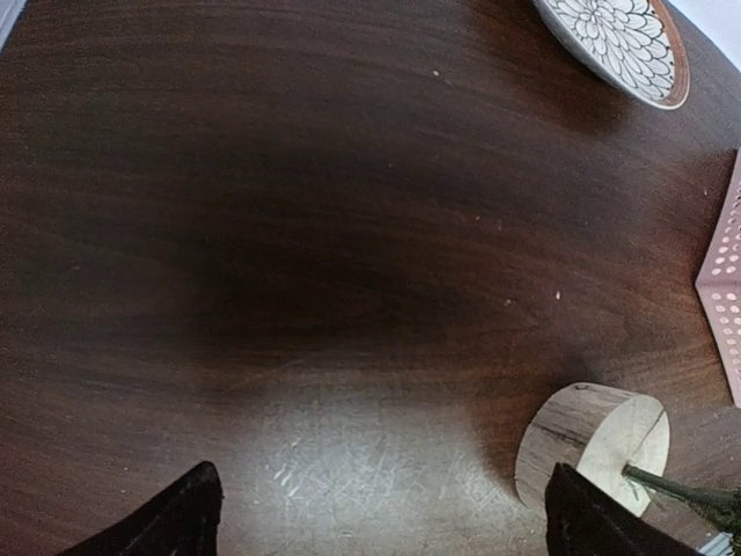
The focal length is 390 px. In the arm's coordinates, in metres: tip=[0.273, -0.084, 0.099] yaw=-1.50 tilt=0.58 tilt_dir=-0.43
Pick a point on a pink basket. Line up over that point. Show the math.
Pink basket: pixel (719, 280)
Going straight down, the gripper lands at: (328, 413)
Offset right in the picture ≈ 0.328 m
Offset up in the picture ≈ 0.074 m
Picture right, in the arm's axes = (cos(yaw), sin(yaw)) = (cos(-1.50), sin(-1.50)) = (0.071, -0.997)
Picture up, in the arm's axes = (-sin(yaw), cos(yaw)) = (0.997, 0.071)
Move = offset right × picture right + offset up × picture up = 0.328 × (0.071, -0.997) + 0.074 × (0.997, 0.071) = (0.097, -0.322) m
New position = tip + move = (0.273, -0.084) + (0.097, -0.322) = (0.370, -0.406) m
Distance to move = √(0.097² + (-0.322)²) = 0.336 m
Already lined up (within 0.02 m)? 0.336 ≥ 0.02, so no
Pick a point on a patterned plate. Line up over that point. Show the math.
Patterned plate: pixel (626, 39)
Going straight down, the gripper lands at: (328, 413)
Offset right in the picture ≈ 0.253 m
Offset up in the picture ≈ 0.293 m
Picture right, in the arm's axes = (cos(yaw), sin(yaw)) = (cos(-1.50), sin(-1.50)) = (0.071, -0.997)
Picture up, in the arm's axes = (-sin(yaw), cos(yaw)) = (0.997, 0.071)
Move = offset right × picture right + offset up × picture up = 0.253 × (0.071, -0.997) + 0.293 × (0.997, 0.071) = (0.310, -0.231) m
New position = tip + move = (0.273, -0.084) + (0.310, -0.231) = (0.583, -0.315) m
Distance to move = √(0.310² + (-0.231)²) = 0.387 m
Already lined up (within 0.02 m)? 0.387 ≥ 0.02, so no
